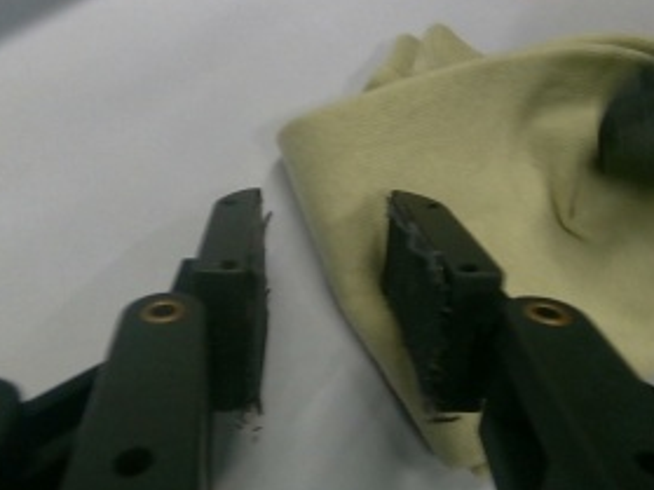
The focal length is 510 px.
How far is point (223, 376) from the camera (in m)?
0.07
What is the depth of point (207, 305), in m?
0.07
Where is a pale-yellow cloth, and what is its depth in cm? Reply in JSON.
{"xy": [467, 127], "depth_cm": 10.5}
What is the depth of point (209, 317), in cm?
7.4
